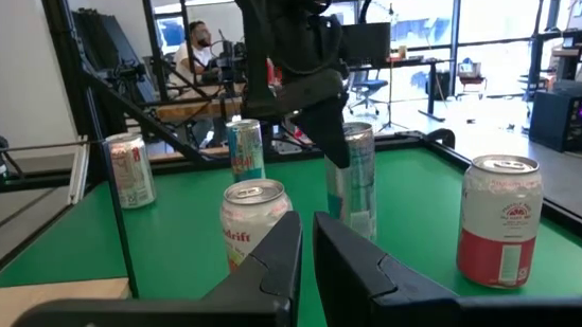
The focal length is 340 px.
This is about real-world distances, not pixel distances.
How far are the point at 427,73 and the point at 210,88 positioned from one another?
3103mm

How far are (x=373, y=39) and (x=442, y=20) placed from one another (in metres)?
4.392

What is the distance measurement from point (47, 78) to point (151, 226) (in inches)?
144.85

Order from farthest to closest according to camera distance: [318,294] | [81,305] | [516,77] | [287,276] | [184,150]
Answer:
[516,77] → [184,150] → [318,294] → [287,276] → [81,305]

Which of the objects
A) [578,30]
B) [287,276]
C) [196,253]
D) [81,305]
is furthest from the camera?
[578,30]

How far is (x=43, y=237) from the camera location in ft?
1.713

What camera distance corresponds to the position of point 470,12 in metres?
4.042

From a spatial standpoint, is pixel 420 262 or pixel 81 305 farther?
pixel 420 262

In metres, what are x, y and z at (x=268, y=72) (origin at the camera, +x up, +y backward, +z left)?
(0.158, -0.603, 0.039)

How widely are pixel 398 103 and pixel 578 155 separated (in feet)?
5.957

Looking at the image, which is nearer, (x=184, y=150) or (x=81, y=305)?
(x=81, y=305)

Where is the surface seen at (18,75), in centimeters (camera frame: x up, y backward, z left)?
(86.4, -328.8, 267.1)

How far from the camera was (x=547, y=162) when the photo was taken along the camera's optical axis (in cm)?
306.5

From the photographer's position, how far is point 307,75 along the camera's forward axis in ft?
1.011

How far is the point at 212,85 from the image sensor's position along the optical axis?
1.957 metres

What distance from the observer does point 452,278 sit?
369 mm

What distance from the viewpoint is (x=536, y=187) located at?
309mm

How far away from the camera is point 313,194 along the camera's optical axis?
61.2 cm

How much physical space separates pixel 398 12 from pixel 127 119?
12.967 feet

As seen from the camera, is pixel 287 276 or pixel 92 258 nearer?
pixel 287 276

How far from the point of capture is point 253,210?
0.904ft

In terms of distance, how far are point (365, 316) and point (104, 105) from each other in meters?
0.830

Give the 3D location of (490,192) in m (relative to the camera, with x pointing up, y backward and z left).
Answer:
(-0.026, -0.312, -0.179)
